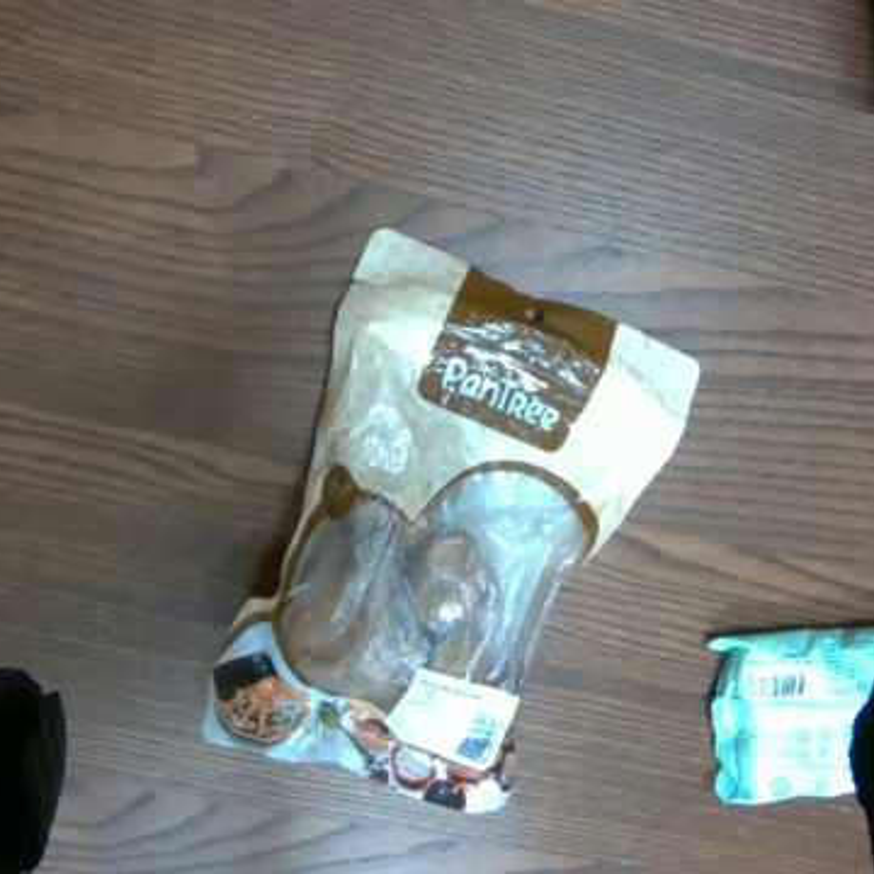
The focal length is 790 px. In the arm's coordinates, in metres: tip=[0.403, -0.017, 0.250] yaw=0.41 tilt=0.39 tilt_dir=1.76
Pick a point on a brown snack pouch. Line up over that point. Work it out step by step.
Brown snack pouch: at (506, 401)
Going straight down, the gripper lands at: (377, 476)
Error right in the image ≈ 0.053 m
Error up in the image ≈ 0.030 m
Image right, in the arm's axes = (cos(yaw), sin(yaw)) = (cos(0.41), sin(0.41)) = (0.917, 0.399)
Image up, in the arm's axes = (-sin(yaw), cos(yaw)) = (-0.399, 0.917)
Move = error right · image right + error up · image up = 0.053 · (0.917, 0.399) + 0.030 · (-0.399, 0.917) = (0.037, 0.049) m
New position = tip + move = (0.403, -0.017) + (0.037, 0.049) = (0.440, 0.032) m
Length of the move = √(0.037² + 0.049²) = 0.061 m
Lined up already (within 0.02 m)? 0.061 ≥ 0.02, so no
